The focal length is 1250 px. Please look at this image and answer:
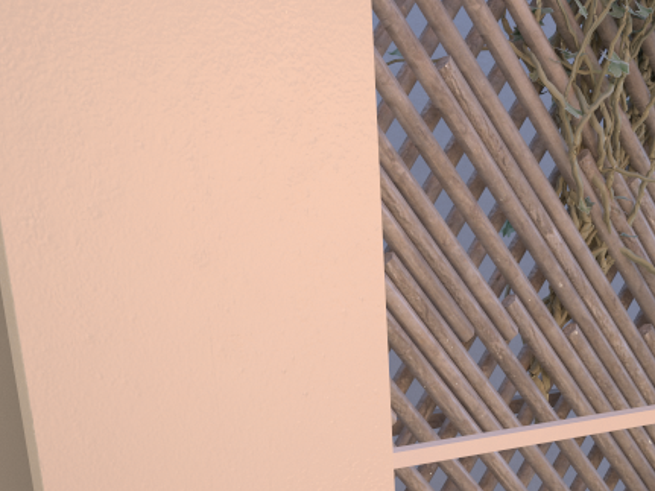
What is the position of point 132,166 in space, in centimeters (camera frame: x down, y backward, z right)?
(-2, -47, -6)

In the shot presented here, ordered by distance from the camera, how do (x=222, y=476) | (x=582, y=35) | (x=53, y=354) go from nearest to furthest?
(x=53, y=354) → (x=222, y=476) → (x=582, y=35)

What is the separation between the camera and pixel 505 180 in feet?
8.47

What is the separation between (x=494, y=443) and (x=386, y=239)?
173cm

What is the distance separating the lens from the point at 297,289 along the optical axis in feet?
1.64

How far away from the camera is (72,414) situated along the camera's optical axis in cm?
45

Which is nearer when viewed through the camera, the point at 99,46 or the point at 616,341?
the point at 99,46

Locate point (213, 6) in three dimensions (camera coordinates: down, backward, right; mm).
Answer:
(-71, -490, -38)

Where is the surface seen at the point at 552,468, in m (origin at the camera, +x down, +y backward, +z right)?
(0.42, -2.65, 0.46)

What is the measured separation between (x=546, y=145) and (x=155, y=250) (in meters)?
2.26

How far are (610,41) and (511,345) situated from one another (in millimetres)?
1823

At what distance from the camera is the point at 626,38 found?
8.97ft

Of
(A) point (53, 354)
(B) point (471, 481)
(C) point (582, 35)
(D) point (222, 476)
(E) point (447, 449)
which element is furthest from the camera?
(C) point (582, 35)

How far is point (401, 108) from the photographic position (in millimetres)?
2426

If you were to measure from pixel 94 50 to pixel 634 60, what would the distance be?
8.21ft

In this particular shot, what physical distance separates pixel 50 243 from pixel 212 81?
80 millimetres

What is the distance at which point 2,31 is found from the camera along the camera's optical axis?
0.45 m

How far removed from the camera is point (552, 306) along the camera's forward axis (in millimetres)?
2732

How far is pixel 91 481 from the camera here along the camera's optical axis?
45cm

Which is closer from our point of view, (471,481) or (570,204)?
(471,481)

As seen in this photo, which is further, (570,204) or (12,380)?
(570,204)

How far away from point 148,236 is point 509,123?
2.16 metres

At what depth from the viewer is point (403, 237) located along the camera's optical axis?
241cm
